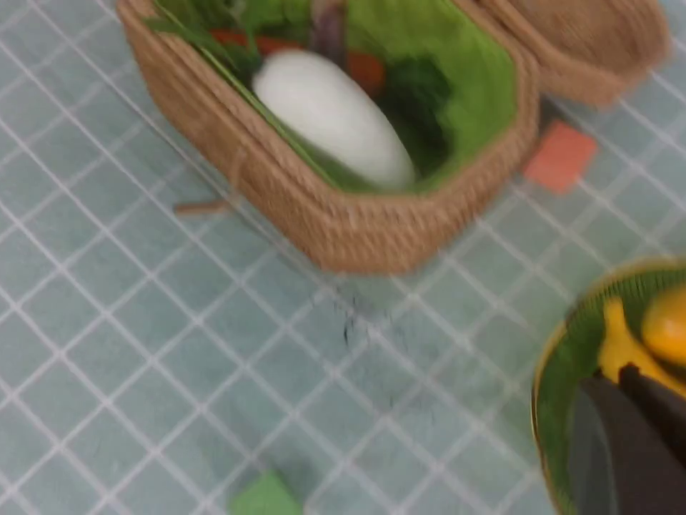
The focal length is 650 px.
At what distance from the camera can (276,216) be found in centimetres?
43.5

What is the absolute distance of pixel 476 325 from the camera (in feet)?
1.512

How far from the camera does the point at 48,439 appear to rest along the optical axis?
43.7 cm

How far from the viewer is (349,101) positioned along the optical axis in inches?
15.19

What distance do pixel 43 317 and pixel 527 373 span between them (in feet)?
1.121

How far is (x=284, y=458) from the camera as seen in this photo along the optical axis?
43.2 cm

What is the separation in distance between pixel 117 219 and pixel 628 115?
406 millimetres

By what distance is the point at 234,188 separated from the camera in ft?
1.568

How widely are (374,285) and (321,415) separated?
9.9 cm

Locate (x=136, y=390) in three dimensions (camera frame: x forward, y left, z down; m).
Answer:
(0.446, 0.141, 0.091)

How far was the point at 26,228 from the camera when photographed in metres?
0.483

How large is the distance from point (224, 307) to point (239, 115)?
0.152m

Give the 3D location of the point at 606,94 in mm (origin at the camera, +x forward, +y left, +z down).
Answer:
(439, -179, -111)

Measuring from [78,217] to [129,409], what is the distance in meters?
0.148

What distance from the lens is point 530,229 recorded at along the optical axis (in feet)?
1.592

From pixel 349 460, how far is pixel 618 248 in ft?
0.828

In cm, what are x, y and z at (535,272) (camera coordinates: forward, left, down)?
(47.4, -14.2, 1.1)

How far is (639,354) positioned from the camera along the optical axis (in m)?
0.399
